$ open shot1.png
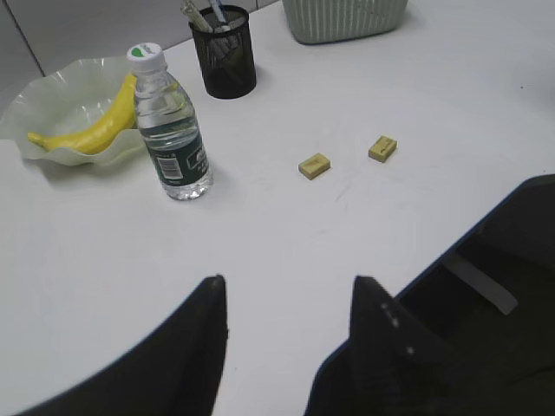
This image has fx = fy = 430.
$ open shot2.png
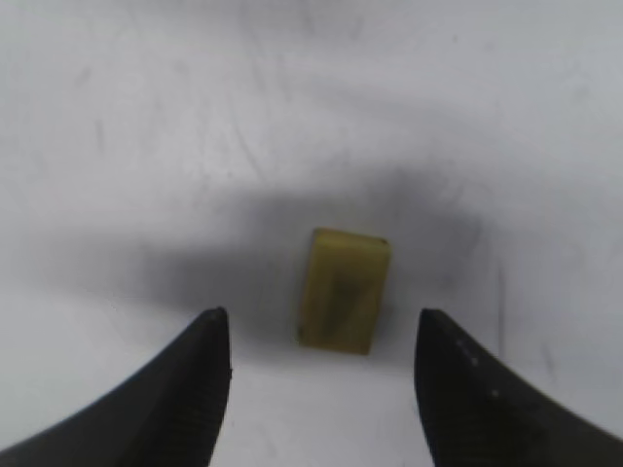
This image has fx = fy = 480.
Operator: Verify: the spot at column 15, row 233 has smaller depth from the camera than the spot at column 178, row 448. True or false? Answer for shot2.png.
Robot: false
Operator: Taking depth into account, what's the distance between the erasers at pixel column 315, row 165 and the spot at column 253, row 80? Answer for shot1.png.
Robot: 206mm
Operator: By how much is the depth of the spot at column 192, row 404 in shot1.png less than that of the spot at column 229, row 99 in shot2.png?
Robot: 44mm
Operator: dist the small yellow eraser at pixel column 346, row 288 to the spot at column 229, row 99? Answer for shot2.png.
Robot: 59mm
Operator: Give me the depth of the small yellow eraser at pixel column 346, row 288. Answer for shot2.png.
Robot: 129mm
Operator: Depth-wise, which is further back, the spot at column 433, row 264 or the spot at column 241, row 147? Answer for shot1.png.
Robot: the spot at column 241, row 147
